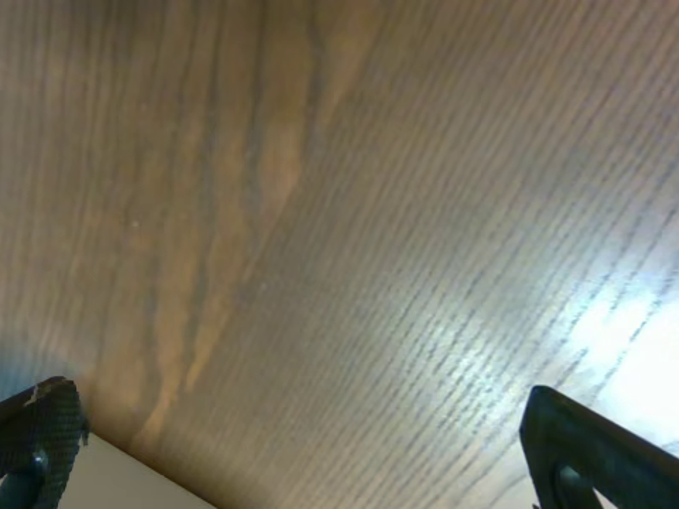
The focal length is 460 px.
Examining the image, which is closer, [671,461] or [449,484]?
[671,461]

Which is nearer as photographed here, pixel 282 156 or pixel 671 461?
pixel 671 461

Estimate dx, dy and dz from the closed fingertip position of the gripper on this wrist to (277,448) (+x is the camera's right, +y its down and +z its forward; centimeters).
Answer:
(-2.4, 7.1, 15.1)

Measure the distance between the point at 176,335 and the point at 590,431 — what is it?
0.199 meters

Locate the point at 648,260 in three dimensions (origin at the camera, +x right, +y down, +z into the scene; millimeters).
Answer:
(118, 2, 187)

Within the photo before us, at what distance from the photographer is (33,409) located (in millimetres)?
78

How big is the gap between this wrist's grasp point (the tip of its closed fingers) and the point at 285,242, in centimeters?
11.9

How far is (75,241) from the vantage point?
0.725 feet

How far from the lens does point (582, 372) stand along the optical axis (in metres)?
0.207

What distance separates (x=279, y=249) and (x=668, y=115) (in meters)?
0.153

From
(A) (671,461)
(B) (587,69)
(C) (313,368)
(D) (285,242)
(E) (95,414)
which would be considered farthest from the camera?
(E) (95,414)

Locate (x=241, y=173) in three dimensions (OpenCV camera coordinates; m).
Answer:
(-0.043, -0.036, 0.198)

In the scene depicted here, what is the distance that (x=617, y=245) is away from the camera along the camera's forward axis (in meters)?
0.187

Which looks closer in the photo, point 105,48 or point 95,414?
point 105,48

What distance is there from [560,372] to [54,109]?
0.256 meters

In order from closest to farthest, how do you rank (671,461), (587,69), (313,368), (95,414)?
(671,461) < (587,69) < (313,368) < (95,414)

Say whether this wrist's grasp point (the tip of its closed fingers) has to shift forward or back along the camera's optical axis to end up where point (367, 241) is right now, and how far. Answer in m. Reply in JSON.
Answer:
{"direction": "forward", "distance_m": 0.106}

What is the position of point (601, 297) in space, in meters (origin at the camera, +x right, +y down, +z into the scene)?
(0.105, 0.017, 0.195)

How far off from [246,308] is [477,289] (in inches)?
4.15

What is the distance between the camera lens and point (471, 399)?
21.9 centimetres

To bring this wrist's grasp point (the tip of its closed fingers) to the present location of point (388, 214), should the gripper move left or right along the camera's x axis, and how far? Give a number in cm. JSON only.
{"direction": "right", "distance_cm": 2.9}

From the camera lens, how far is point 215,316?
0.224 metres

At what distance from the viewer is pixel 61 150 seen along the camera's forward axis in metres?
0.206

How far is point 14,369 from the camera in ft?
0.843

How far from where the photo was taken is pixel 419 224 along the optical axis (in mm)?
195

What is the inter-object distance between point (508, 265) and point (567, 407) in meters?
0.117

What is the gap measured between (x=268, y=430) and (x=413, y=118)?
0.173m
